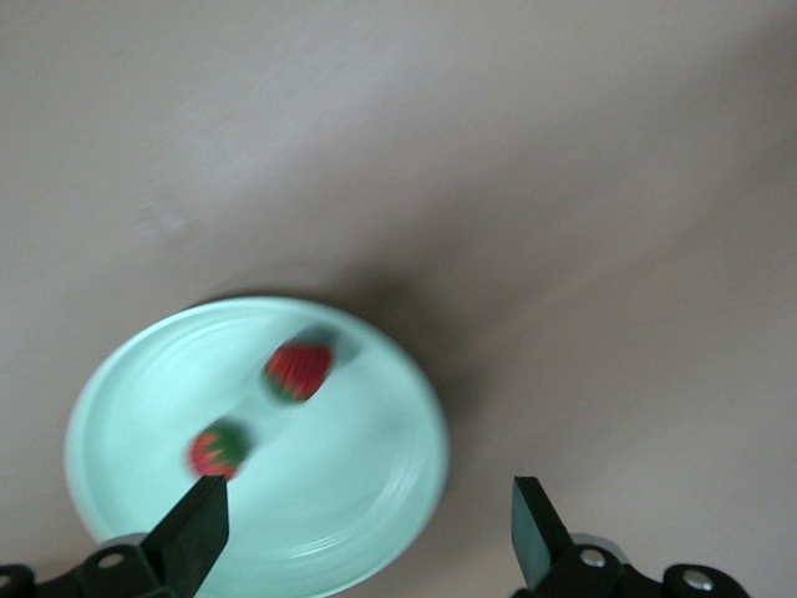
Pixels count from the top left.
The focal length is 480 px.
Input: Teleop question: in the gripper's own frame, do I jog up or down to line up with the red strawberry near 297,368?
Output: up
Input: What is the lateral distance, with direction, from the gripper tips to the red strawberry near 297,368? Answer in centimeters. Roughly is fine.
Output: left by 4
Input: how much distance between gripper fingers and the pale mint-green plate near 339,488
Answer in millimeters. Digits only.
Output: 145
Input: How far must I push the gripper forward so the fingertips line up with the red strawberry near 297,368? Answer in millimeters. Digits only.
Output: 87
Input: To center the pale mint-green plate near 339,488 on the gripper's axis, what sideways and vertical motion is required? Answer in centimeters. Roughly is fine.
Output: left by 3, down by 6
